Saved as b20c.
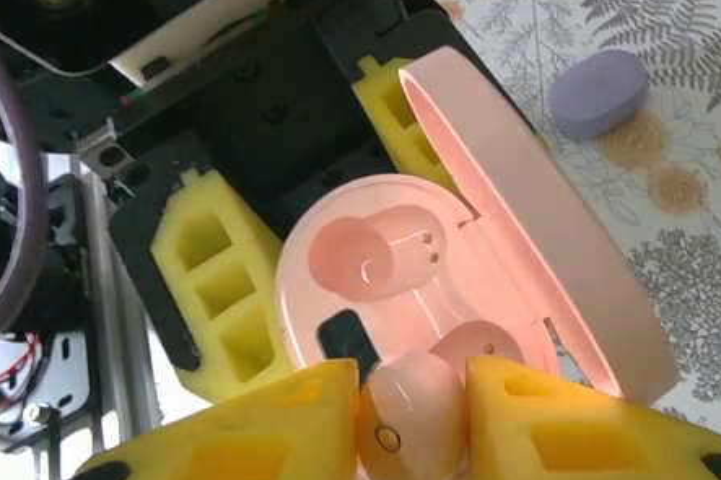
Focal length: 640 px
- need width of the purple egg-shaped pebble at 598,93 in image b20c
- 6.0 cm
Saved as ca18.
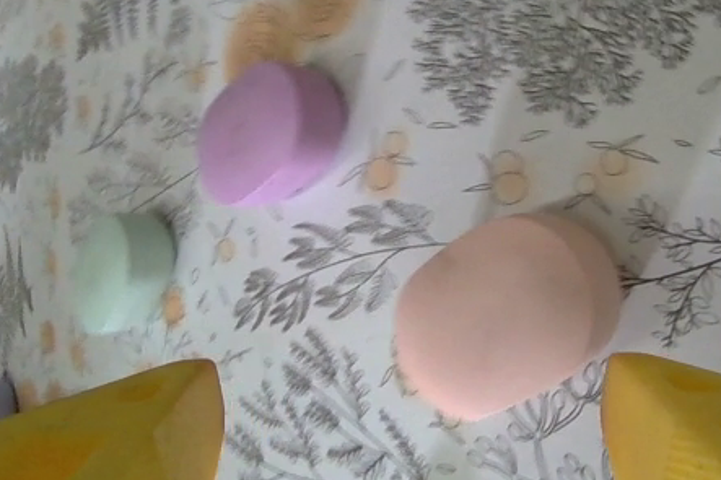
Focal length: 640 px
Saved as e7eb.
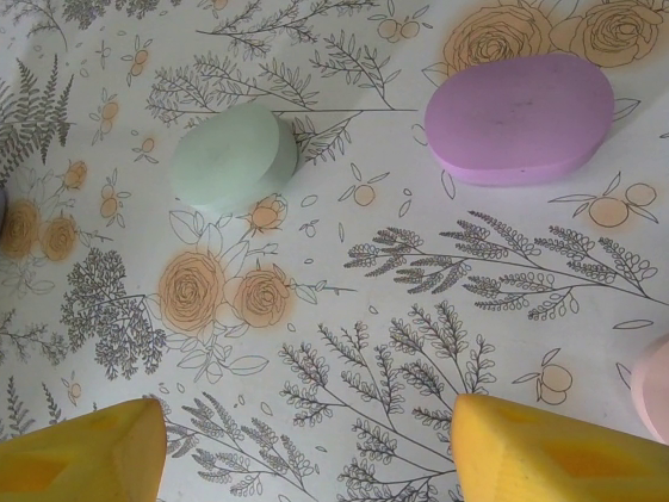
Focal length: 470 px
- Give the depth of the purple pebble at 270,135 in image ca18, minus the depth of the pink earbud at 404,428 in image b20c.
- 12.0 cm
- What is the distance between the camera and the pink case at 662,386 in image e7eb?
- 12.7 cm
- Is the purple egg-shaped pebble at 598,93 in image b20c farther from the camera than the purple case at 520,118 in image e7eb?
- Yes
